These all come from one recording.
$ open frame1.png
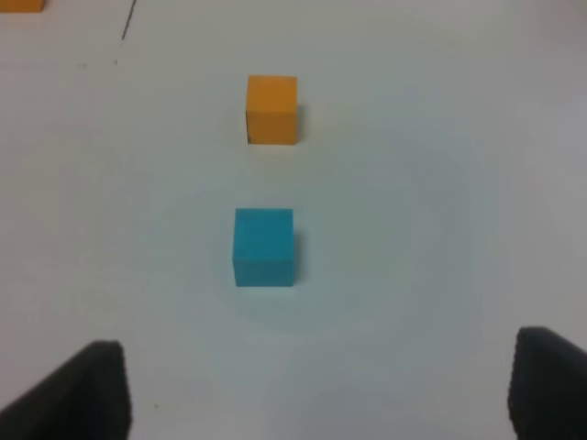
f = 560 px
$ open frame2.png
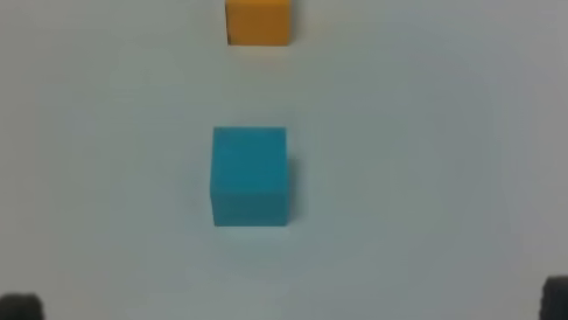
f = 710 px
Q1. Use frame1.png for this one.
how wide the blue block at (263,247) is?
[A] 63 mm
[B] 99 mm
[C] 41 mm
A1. [C] 41 mm

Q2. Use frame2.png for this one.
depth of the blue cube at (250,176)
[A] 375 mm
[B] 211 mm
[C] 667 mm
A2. [A] 375 mm

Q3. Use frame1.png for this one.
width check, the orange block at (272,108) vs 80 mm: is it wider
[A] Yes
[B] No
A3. [B] No

